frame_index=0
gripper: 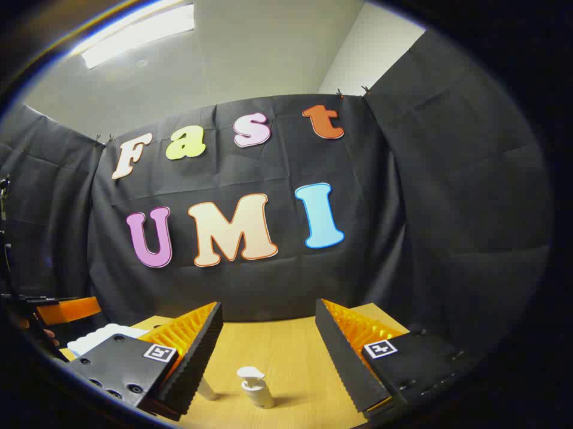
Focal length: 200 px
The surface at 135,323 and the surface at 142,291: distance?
11.3 inches

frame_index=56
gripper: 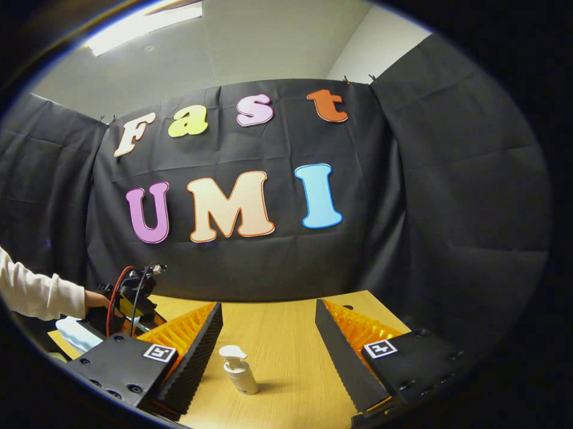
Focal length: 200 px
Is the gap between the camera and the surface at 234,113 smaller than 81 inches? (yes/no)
yes

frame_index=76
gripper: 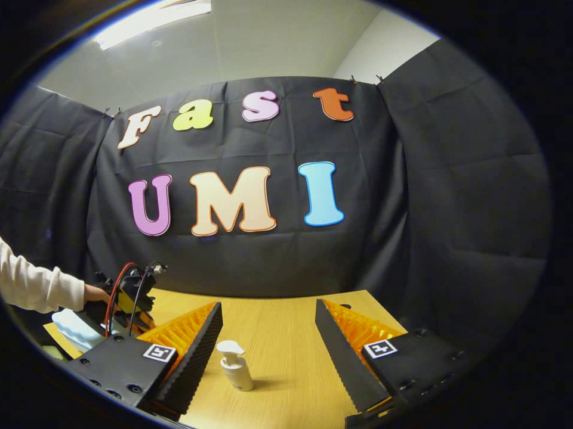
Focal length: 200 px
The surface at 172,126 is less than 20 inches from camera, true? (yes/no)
no

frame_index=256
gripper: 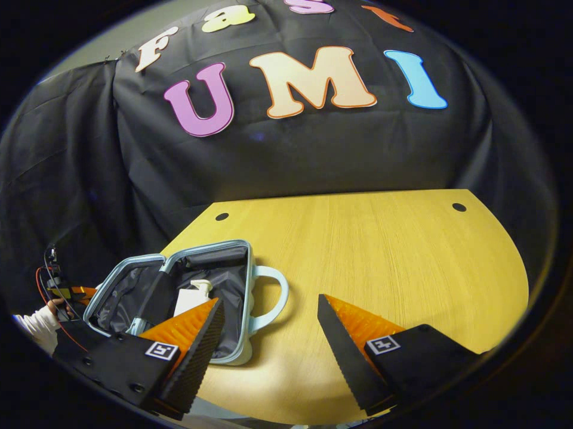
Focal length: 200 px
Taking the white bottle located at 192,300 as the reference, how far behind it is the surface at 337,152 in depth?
10.7 inches

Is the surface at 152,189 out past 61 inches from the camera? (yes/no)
no

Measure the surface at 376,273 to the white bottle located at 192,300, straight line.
15.5 inches

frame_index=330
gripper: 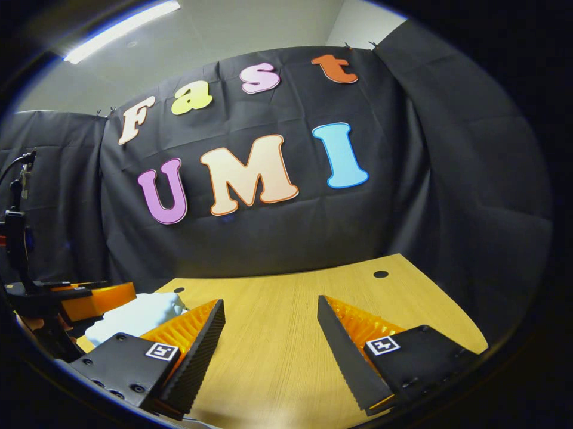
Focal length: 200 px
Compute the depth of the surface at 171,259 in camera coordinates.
31.2 inches

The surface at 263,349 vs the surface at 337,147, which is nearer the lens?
the surface at 263,349

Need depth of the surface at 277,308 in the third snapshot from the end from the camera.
27.0 inches

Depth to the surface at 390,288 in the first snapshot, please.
29.7 inches

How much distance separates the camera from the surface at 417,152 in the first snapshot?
27.0 inches

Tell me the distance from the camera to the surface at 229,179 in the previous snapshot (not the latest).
28.3 inches

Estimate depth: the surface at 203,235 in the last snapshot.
30.2 inches

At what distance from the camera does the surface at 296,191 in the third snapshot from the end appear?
31.3 inches

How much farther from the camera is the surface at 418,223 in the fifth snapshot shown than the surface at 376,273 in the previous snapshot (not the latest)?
13.9 inches

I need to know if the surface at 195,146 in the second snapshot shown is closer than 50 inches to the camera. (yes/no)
yes

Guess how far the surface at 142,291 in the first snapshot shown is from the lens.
27.0 inches

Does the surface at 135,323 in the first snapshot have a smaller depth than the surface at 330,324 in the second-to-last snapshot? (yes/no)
no

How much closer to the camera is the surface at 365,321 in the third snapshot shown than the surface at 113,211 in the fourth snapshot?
22.5 inches

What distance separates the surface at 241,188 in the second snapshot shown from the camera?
31.3 inches

